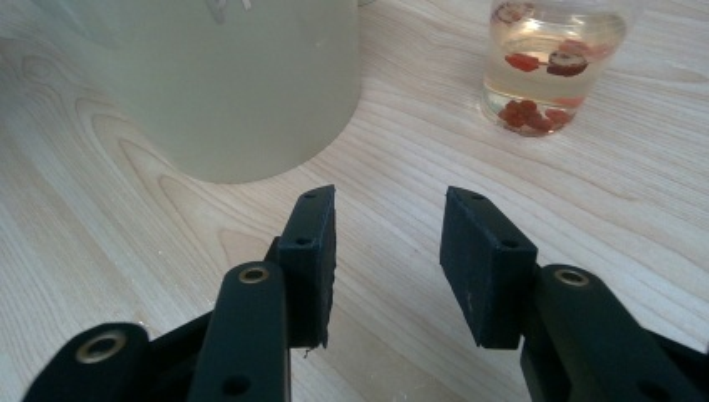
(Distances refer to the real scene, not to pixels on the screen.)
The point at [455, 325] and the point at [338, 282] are 5.2cm apart.
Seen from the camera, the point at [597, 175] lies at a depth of 17.2cm.
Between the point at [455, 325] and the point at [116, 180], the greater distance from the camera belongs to the point at [116, 180].
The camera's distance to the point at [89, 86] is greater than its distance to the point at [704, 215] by 11.5cm.
